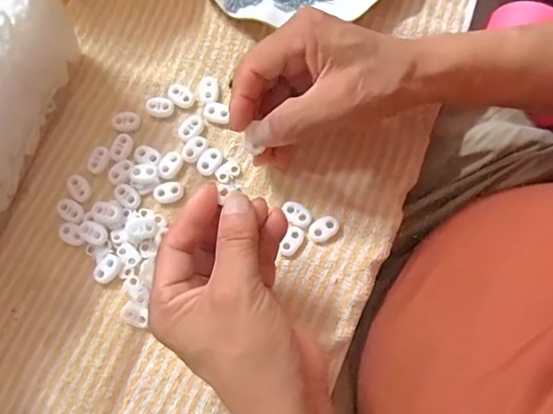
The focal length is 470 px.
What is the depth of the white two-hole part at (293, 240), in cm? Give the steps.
Edge pixels: (299, 227), (284, 257)
Physical size ≈ 2.4 cm
Size in pixels = sqrt((299 - 284)^2 + (257 - 227)^2) = 34 px
Distance = focal length * physical size / size in pixels = 470 * 2.4 / 34 = 33.2 cm
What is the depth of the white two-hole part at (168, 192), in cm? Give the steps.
Edge pixels: (152, 192), (183, 192)
Physical size ≈ 2.3 cm
Size in pixels = 183 - 152 = 31 px
Distance = focal length * physical size / size in pixels = 470 * 2.3 / 31 = 34.9 cm
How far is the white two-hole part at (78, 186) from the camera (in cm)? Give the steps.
Edge pixels: (78, 174), (78, 202)
Physical size ≈ 2.1 cm
Size in pixels = 202 - 174 = 28 px
Distance = focal length * physical size / size in pixels = 470 * 2.1 / 28 = 35.2 cm
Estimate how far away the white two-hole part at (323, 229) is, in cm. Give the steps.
Edge pixels: (310, 239), (336, 219)
Physical size ≈ 2.4 cm
Size in pixels = sqrt((336 - 310)^2 + (239 - 219)^2) = 33 px
Distance = focal length * physical size / size in pixels = 470 * 2.4 / 33 = 34.2 cm
